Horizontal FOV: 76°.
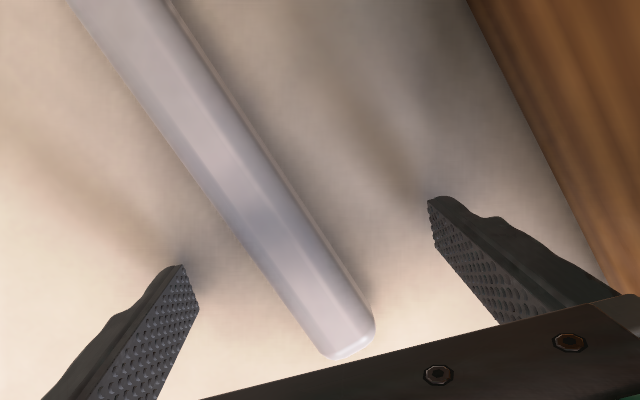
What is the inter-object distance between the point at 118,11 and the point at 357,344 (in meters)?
0.157

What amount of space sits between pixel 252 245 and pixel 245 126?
0.047 metres

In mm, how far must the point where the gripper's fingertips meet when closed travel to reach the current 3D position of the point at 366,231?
31

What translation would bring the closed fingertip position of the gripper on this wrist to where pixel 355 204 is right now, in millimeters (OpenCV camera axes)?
(21, -23, 8)

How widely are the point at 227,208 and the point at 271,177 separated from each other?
2.1 cm

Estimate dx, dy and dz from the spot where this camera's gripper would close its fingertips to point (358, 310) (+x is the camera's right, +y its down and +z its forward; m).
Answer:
(0.021, 0.022, -0.008)

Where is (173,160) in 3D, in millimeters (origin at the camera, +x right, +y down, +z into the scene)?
(-66, -18, 183)

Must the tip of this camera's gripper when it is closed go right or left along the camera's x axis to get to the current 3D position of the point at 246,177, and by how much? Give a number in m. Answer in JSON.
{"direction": "left", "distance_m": 0.024}

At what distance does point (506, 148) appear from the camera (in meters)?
0.187

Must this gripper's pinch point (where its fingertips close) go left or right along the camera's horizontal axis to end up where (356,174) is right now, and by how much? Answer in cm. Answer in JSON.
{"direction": "right", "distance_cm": 2.1}

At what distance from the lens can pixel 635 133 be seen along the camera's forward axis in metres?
0.102

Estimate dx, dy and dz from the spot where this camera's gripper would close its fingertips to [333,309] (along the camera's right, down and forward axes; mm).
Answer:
(10, 21, -12)

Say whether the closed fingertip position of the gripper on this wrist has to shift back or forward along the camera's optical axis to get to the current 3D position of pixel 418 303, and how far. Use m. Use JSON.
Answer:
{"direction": "forward", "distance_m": 0.022}

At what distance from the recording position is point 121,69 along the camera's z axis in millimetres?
146

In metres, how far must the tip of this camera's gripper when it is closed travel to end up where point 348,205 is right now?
0.030

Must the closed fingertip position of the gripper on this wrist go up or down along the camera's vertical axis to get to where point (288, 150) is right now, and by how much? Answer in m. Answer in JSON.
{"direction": "up", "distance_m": 0.047}

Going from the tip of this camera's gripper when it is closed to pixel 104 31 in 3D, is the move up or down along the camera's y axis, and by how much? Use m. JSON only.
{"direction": "up", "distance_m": 0.083}

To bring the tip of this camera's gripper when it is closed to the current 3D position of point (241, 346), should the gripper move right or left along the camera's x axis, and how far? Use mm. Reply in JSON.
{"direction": "left", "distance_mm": 36}

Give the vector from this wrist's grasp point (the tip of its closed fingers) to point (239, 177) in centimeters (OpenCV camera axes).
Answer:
(-2.6, -3.4, -2.8)

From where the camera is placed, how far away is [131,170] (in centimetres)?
18.4
